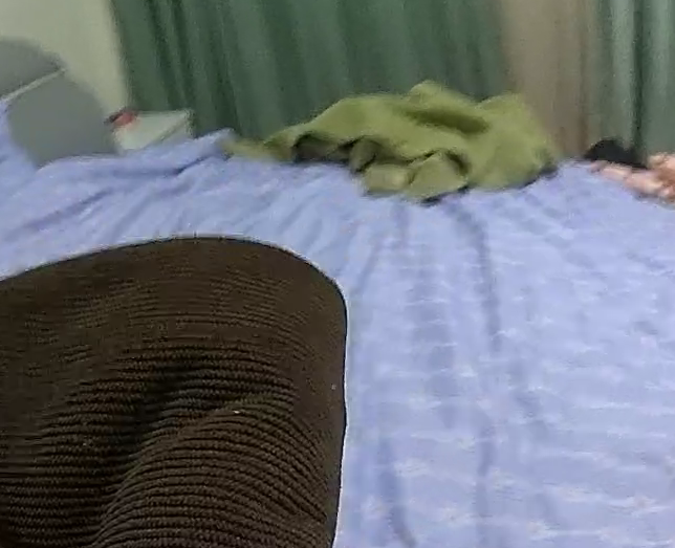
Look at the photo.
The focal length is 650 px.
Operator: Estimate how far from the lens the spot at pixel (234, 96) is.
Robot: Along the camera's viewing axis, the spot at pixel (234, 96) is 234.4cm out.
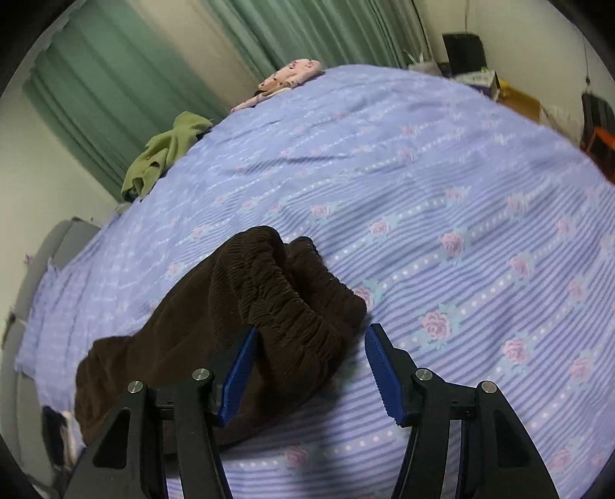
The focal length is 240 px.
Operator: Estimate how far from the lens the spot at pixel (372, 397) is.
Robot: Along the camera's viewing axis, the spot at pixel (372, 397) is 13.2cm out.
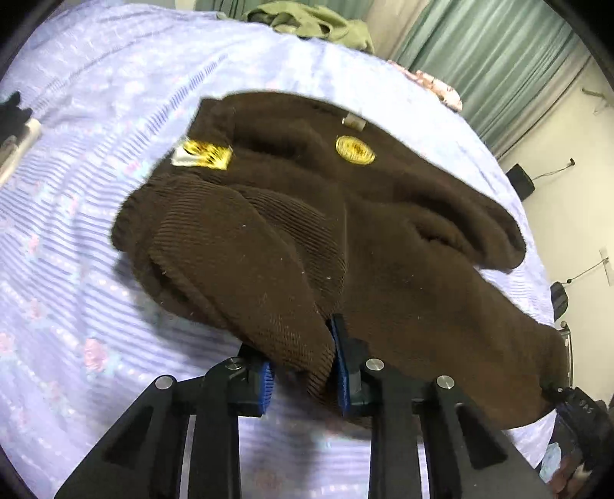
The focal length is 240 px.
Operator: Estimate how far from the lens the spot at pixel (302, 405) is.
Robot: Along the camera's viewing axis, the spot at pixel (302, 405) is 12.8cm out.
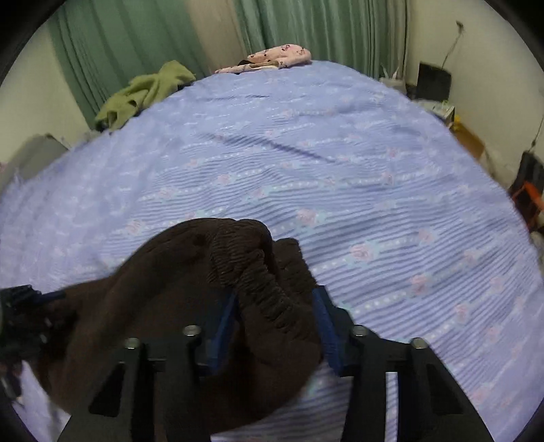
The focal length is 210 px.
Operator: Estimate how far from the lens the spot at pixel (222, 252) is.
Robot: Along the camera's viewing axis, the spot at pixel (222, 252) is 12.5cm out.
